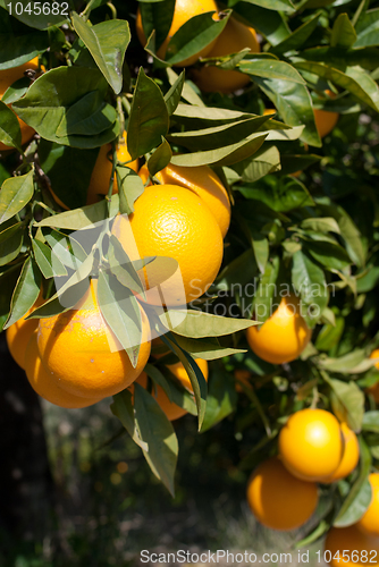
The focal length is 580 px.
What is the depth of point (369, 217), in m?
0.590
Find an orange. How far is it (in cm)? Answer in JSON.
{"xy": [174, 243], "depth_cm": 33.4}
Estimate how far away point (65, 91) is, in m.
0.335
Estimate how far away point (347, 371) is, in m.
0.564
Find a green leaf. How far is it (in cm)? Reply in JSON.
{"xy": [156, 437], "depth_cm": 40.7}
